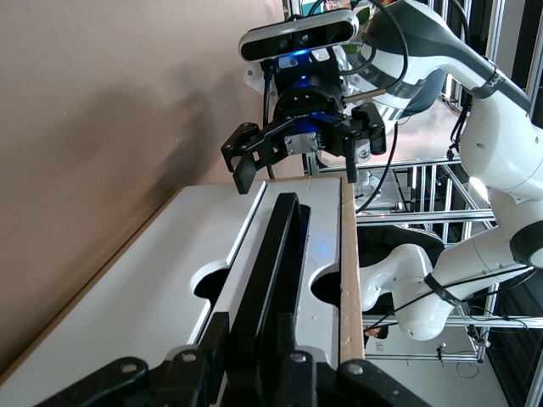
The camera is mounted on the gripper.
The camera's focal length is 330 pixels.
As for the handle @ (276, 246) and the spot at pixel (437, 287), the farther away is the spot at pixel (437, 287).
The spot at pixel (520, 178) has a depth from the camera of 0.48 metres.
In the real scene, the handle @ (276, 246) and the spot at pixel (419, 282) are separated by 0.69 metres, point to point.
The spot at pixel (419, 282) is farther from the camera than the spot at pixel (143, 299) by 0.55 metres.
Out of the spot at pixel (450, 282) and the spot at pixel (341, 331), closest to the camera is the spot at pixel (341, 331).
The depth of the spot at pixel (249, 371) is 0.14 metres.
